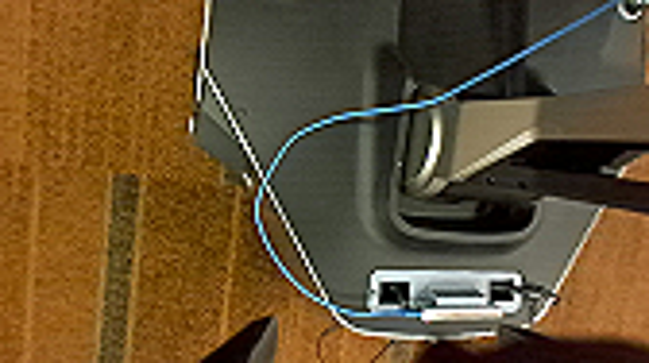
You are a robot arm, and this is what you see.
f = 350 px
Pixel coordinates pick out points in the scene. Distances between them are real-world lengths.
Euclidean pixel (419, 307)–pixel (164, 256) - 498mm
camera-to-pixel (164, 256) distance - 684mm
farther of pixel (419, 307) and pixel (152, 133) - pixel (152, 133)
pixel (21, 307) z-depth - 640mm
pixel (384, 330) camera depth - 433mm
true distance pixel (152, 133) to pixel (384, 330) - 535mm
